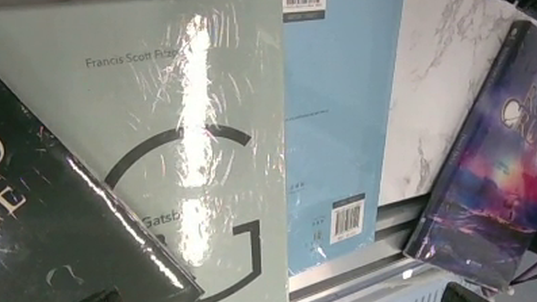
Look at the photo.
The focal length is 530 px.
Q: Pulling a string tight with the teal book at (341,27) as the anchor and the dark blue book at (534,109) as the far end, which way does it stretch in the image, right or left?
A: right
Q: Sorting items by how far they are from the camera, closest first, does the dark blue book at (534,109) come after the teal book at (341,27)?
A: yes
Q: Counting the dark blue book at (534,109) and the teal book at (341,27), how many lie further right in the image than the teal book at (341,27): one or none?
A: one
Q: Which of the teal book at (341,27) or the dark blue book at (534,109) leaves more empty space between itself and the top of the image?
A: the dark blue book
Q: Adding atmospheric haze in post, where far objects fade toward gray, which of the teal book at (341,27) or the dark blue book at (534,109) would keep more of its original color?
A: the teal book
